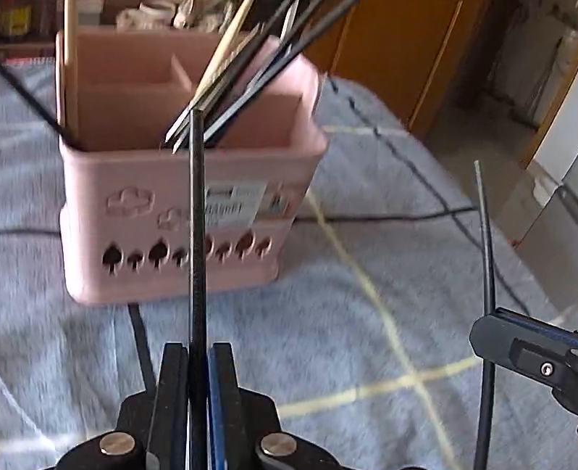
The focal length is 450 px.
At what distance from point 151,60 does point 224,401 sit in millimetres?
230

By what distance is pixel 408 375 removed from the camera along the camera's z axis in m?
0.288

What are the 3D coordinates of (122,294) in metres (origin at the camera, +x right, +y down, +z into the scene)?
(-0.102, 0.037, 0.261)

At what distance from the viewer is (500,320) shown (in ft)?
0.555

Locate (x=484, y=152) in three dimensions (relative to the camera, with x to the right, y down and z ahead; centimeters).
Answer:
(128.1, -51.7, 264.8)

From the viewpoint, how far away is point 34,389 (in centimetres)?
20.0

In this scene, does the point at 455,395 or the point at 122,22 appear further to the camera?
the point at 122,22

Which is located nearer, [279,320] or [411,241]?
[279,320]

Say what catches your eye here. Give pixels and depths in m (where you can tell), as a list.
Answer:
- pink utensil holder (140, 226): 0.235 m
- black chopstick (197, 241)

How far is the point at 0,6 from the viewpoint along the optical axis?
1.077 meters

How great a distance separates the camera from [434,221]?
435 millimetres

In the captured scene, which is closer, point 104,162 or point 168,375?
point 168,375

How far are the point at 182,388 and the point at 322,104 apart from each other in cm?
51.4

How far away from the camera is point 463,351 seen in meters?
0.320

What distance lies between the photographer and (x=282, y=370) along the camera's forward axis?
26.4cm

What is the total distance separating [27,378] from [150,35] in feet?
0.709

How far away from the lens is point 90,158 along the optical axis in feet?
0.621

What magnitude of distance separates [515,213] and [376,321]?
7.318 ft
